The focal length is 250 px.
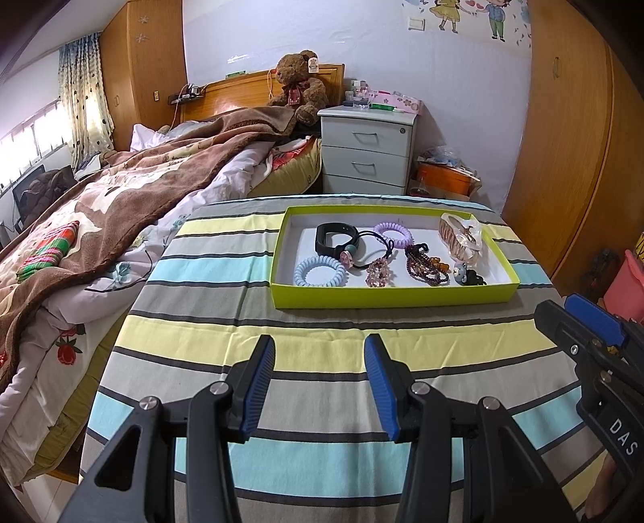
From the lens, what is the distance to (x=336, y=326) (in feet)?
0.740

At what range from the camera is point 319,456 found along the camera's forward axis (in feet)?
0.467

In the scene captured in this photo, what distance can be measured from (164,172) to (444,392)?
1.097 m

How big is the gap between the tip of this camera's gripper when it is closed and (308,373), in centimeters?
7.7

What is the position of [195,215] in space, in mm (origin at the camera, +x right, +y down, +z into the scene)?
(-219, -110, 392)

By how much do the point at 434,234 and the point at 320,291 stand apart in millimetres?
212

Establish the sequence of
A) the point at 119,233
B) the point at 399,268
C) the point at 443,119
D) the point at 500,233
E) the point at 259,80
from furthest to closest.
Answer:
the point at 259,80
the point at 443,119
the point at 119,233
the point at 500,233
the point at 399,268

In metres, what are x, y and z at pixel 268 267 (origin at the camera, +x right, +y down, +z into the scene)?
(-0.058, -0.011, 0.282)

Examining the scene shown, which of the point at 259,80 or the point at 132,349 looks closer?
the point at 132,349

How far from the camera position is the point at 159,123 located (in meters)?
1.425

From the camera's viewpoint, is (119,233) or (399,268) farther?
(119,233)

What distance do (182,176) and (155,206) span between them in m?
0.266

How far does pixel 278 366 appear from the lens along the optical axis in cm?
19.7

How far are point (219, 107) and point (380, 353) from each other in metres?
2.025

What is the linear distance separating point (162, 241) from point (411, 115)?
1.096 metres

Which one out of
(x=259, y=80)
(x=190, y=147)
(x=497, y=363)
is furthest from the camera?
(x=259, y=80)

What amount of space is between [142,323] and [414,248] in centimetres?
32.9

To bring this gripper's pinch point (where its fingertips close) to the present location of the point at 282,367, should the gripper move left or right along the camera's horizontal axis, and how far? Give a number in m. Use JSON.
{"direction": "left", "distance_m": 0.030}

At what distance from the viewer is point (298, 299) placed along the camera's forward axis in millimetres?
229

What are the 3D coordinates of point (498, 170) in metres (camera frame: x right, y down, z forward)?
(1.037, -0.612, 1.043)

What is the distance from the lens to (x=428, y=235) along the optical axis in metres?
0.326

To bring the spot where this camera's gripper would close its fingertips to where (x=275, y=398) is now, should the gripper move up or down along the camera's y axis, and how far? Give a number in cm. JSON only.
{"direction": "down", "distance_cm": 6.1}

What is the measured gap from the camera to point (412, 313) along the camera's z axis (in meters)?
0.233

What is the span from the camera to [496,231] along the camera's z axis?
0.339 meters

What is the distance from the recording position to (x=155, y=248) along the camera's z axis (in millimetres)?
455

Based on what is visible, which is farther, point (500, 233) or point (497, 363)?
point (500, 233)

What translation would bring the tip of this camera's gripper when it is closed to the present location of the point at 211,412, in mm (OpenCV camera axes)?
(-32, 6, -69)
